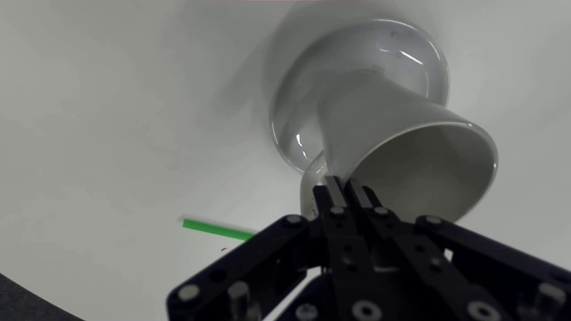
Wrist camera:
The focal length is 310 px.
Question: The glossy white saucer at (392, 58) vs the white mug at (370, 107): is the first one farther from the camera?
Answer: yes

Question: Say which is nearer to the lens: the point at (187, 295) or the point at (113, 290). Tell me briefly.
Answer: The point at (187, 295) is closest.

Question: Which is farther from the spot the photo was taken from, the point at (157, 245) or the point at (73, 167)? Tell me briefly.
Answer: The point at (157, 245) lies farther out.

Question: the depth at the point at (156, 110)? Tell me briefly.
Answer: Looks like 24.5 centimetres.

